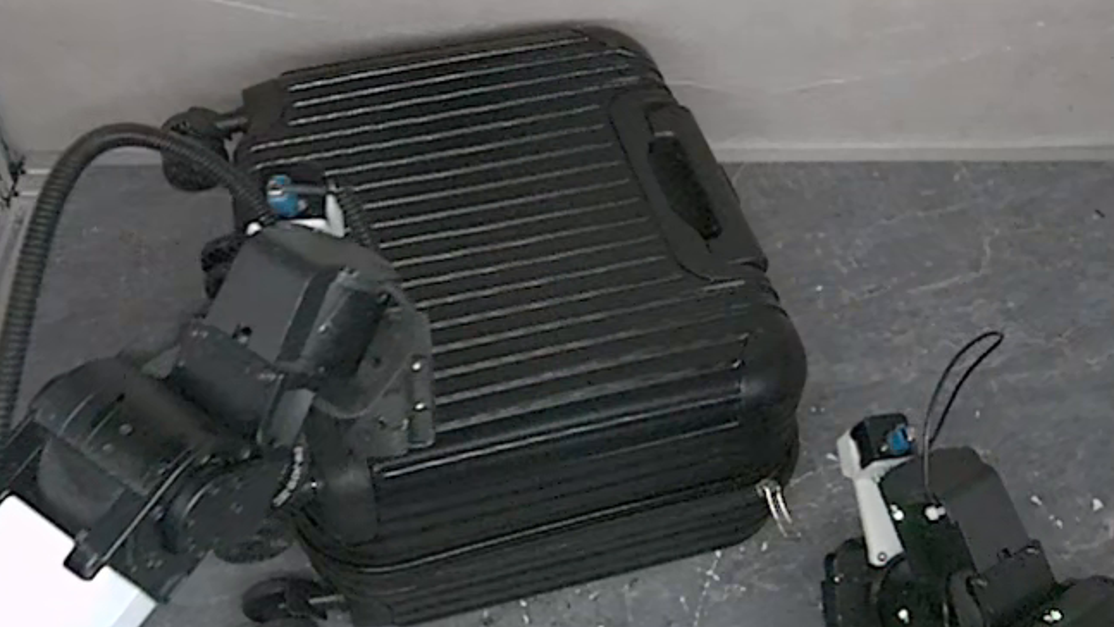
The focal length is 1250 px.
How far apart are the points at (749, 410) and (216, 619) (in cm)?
42.3
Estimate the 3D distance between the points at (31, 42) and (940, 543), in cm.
91.3
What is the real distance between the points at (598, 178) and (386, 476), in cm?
28.8
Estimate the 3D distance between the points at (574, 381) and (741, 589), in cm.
25.9
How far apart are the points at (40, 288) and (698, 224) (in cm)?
54.8
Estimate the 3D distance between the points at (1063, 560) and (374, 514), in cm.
54.5
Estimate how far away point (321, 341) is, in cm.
51.2
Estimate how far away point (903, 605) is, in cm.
76.2
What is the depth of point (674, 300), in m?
0.86
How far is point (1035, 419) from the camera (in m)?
1.05
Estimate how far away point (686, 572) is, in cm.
95.6
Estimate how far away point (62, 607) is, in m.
0.43
